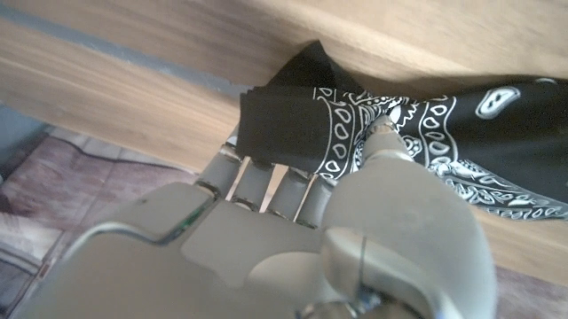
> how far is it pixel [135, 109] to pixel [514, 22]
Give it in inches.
14.8 in
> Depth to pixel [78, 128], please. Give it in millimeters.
381 mm
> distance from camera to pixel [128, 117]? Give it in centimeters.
29.8 cm
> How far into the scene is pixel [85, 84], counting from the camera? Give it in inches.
10.0 in
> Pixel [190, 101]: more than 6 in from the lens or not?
Yes
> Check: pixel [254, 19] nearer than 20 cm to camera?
Yes
